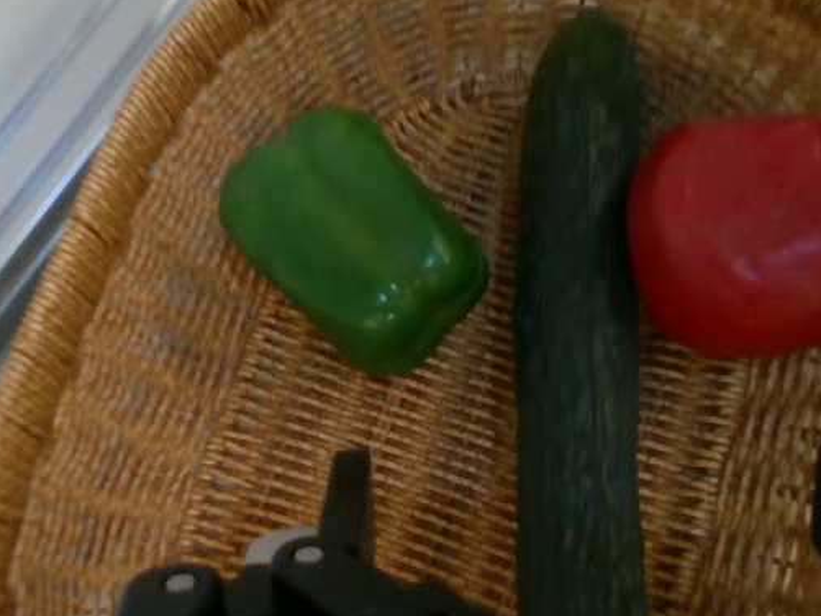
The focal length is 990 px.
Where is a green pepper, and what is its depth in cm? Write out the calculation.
Pixel: (353, 240)
Opposite edges: (269, 141), (441, 341)
Size in pixels = √((441 - 269)² + (341 - 141)²) = 264 px
Physical size ≈ 8.6 cm
Depth = focal length · physical size / size in pixels = 990 · 8.6 / 264 = 32.2 cm
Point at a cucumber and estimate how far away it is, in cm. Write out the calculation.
Pixel: (579, 323)
Opposite edges: (514, 325), (639, 323)
Size in pixels = √((639 - 514)² + (325 - 323)²) = 125 px
Physical size ≈ 3.8 cm
Depth = focal length · physical size / size in pixels = 990 · 3.8 / 125 = 30.1 cm
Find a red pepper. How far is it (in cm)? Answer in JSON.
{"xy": [746, 233], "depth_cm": 28.0}
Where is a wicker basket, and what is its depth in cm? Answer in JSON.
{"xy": [125, 372], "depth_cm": 34.3}
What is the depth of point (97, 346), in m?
0.33
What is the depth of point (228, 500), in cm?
34.9
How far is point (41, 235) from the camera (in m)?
0.42
